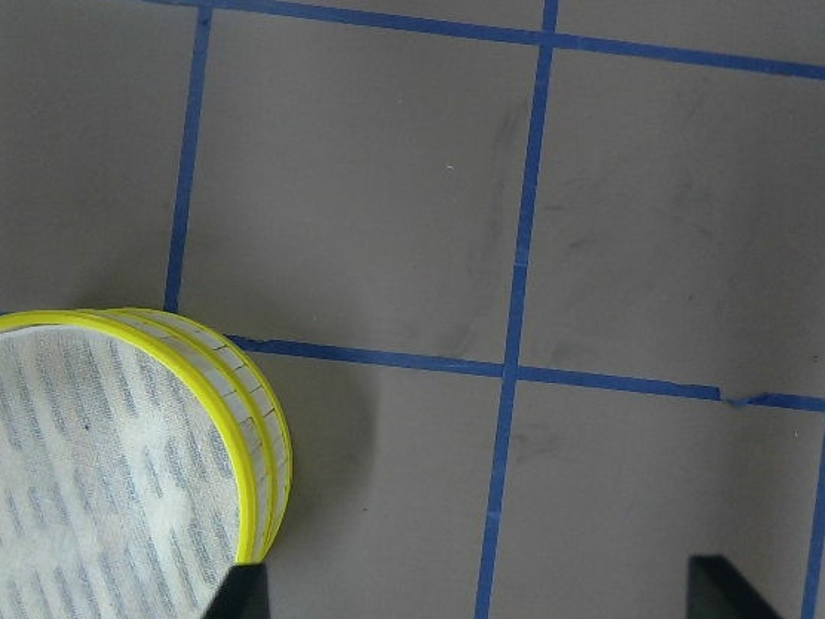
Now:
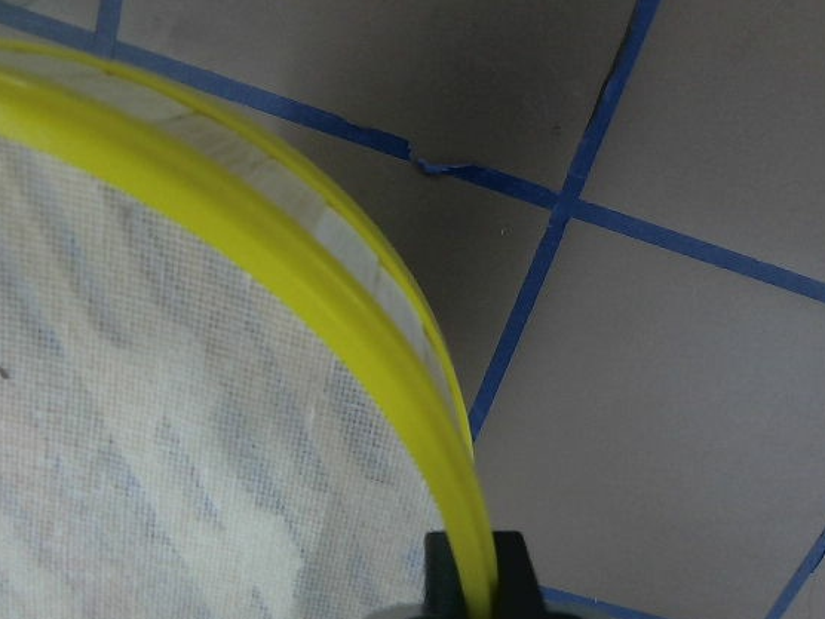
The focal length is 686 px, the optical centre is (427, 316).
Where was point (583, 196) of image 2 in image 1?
out of view
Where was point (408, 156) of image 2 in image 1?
[720, 397]
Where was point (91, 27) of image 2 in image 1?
[501, 361]
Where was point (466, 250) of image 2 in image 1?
[773, 454]
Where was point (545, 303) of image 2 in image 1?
out of view
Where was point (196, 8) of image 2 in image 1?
[567, 335]
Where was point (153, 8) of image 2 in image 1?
[540, 340]
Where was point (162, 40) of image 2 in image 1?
[547, 359]
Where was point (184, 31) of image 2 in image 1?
[561, 351]
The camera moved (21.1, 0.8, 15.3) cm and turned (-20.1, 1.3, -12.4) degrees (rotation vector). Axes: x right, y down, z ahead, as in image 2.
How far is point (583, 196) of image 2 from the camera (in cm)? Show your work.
In image 1: out of view, so can't triangulate
Depth ≈ 35.1 cm
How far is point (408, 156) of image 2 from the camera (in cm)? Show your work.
In image 1: (720, 397)
Lens distortion: small
Without the rotation = (720, 397) rotated by (20.1, -1.3, 12.4) degrees = (705, 216)
Disparity in x = 705 - 408 = 297 px
Pixels from centre = 705 - 427 = 278 px
Depth = (focal length × move right - pixels from centre × move ahead) / disparity = (686 × 21.1 - 278 × 15.3) / 297 = (14474.6 - 4253.4) / 297 = 10221.2 / 297 = 34.4 cm
